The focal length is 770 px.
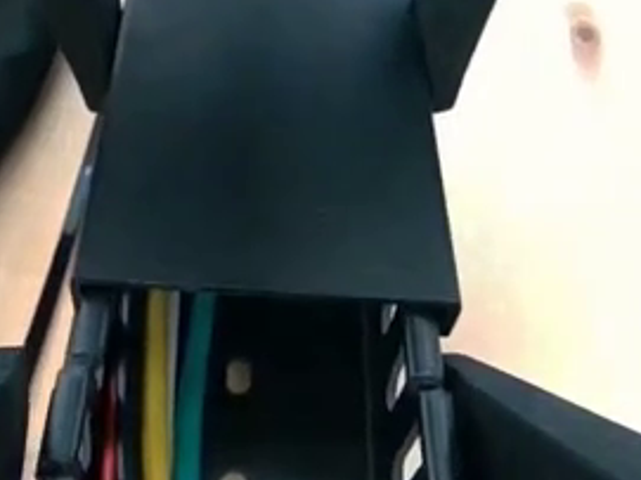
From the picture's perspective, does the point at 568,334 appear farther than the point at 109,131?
Yes

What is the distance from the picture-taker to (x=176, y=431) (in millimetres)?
110

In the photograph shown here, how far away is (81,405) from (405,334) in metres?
0.042

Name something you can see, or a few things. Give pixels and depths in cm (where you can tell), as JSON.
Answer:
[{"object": "flat black lid", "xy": [268, 86], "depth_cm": 12.0}, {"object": "cables", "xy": [166, 445]}]

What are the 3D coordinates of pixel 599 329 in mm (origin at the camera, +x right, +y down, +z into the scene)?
(52, 17, 160)

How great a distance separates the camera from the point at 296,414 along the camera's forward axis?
127mm

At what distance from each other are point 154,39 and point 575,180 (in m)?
0.102

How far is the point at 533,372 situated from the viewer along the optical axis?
152 mm

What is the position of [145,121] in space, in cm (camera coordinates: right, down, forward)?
(-2.6, -1.8, 11.2)

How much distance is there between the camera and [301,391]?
0.130 m

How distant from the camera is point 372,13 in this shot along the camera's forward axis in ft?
0.436

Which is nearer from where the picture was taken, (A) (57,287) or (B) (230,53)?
(B) (230,53)

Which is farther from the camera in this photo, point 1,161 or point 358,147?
point 1,161

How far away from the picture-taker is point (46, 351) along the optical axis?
0.467 feet

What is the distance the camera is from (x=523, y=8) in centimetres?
21.3

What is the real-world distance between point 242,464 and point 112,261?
4.3 cm

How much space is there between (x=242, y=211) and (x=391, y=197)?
21 mm

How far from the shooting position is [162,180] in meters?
0.107
